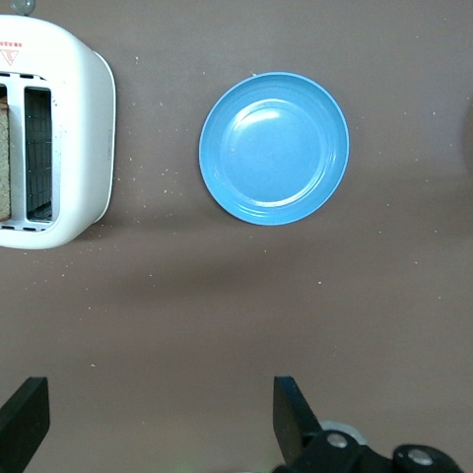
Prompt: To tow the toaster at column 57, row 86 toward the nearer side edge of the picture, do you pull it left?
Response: yes

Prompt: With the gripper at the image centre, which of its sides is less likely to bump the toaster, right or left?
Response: right

